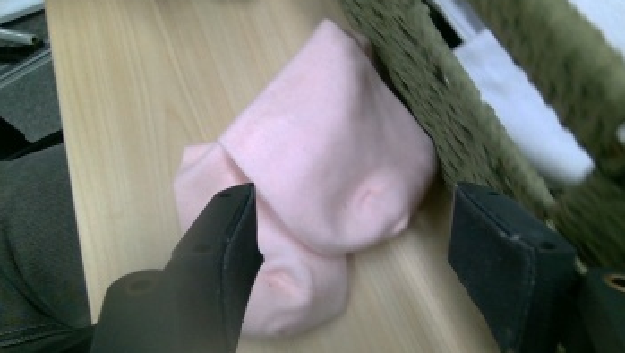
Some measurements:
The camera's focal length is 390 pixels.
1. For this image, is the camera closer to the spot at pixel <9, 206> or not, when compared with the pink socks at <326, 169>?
No
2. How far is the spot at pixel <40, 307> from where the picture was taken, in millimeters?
323 millimeters
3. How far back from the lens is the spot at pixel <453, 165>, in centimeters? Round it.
16 centimeters
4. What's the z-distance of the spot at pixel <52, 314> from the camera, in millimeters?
327 millimeters
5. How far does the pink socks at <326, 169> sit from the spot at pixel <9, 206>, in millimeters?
296 millimeters
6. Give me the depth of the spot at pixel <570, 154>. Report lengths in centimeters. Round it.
15 centimeters
